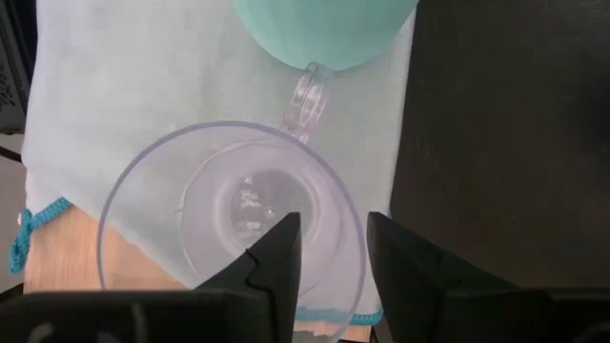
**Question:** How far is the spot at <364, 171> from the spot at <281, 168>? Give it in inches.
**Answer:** About 1.7 in.

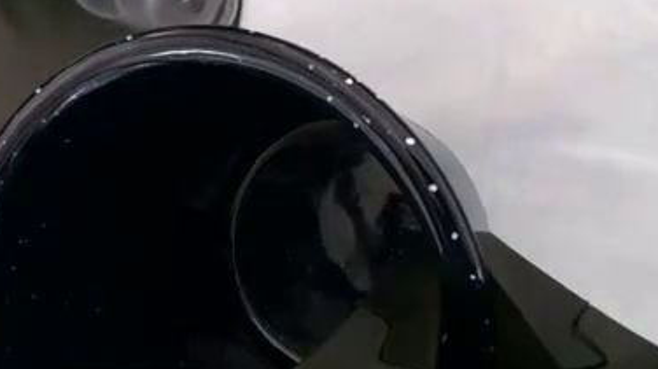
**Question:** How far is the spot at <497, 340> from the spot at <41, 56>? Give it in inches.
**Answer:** About 17.4 in.

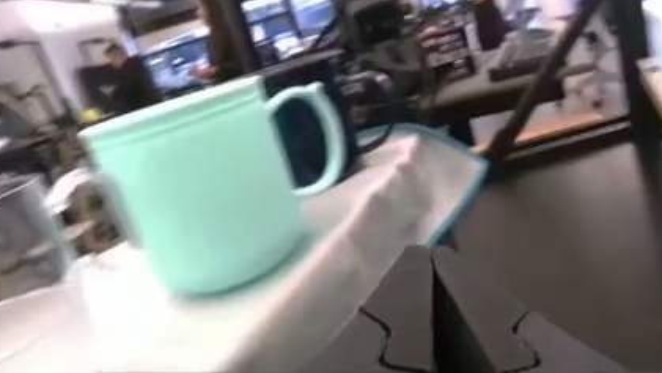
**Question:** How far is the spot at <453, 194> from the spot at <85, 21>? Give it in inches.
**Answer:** About 194.9 in.

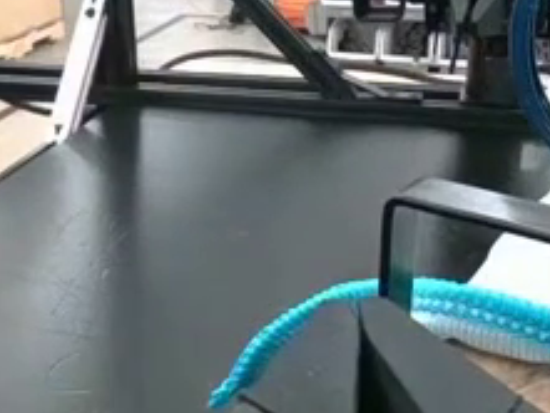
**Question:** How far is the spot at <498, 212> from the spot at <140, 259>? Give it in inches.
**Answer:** About 15.4 in.

